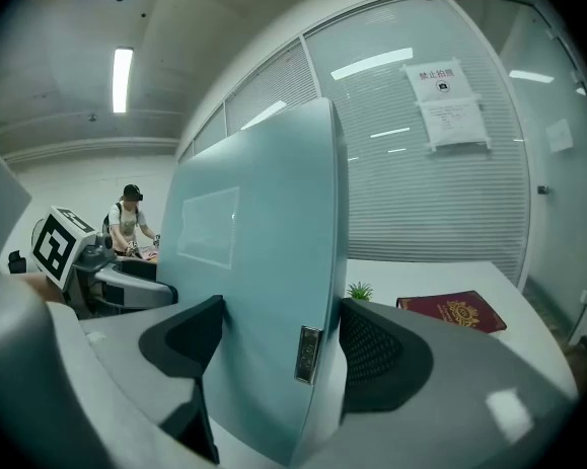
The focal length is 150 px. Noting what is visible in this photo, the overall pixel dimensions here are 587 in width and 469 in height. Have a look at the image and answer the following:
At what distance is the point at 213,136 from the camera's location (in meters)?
1.532

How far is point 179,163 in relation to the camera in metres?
2.472

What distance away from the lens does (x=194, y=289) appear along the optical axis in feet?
0.327

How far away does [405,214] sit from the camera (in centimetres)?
68.4

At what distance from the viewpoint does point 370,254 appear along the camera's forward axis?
84.2cm

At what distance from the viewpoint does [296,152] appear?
7.2cm

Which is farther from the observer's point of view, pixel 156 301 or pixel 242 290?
pixel 156 301

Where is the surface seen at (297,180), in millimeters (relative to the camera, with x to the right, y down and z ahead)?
(2, -26, 70)

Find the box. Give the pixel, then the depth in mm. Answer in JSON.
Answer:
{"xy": [255, 275], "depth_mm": 76}

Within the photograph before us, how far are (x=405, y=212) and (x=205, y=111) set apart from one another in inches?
97.83

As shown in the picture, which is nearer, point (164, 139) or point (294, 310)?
point (294, 310)

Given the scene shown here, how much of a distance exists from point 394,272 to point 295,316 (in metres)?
0.598

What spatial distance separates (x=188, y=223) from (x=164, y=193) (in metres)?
3.739

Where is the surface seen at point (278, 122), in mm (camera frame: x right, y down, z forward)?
(-8, -68, 79)

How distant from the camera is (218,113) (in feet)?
4.520

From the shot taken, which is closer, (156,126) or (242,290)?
(242,290)

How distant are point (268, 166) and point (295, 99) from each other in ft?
3.837

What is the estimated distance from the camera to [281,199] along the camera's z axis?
73mm
